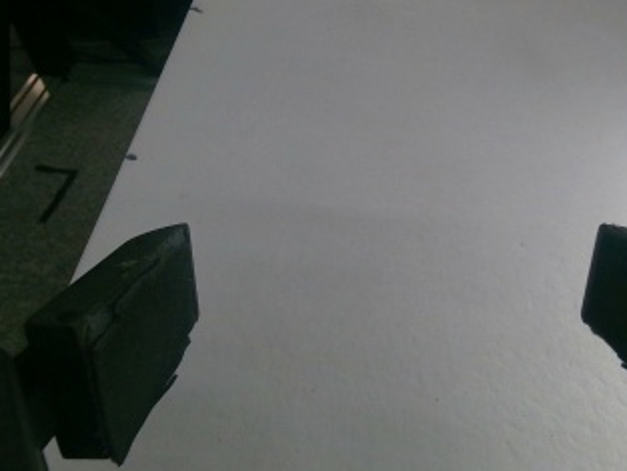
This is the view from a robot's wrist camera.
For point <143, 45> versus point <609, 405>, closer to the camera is point <609, 405>.
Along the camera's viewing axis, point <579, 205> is 184 mm out.
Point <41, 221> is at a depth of 1044 mm.
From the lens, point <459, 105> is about 224 mm away.
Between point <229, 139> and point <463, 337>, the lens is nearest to point <463, 337>.
